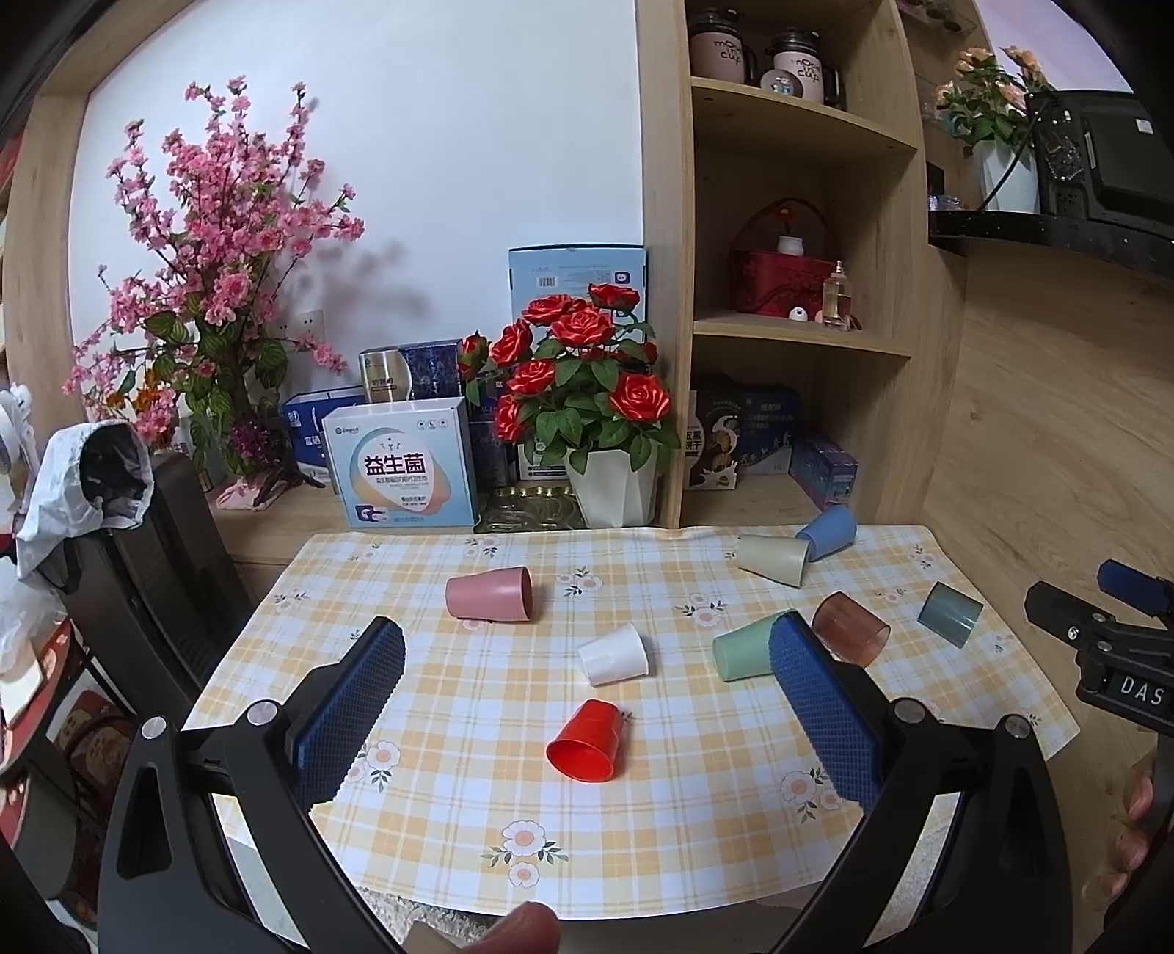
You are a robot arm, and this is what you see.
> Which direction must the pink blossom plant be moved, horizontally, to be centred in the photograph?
right
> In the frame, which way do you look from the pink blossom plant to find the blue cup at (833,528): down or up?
down
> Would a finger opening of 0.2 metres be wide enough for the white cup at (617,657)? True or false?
true
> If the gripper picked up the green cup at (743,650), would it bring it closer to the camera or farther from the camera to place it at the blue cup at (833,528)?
farther
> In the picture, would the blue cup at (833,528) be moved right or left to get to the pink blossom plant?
left
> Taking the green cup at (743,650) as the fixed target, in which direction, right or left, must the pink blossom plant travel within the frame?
right
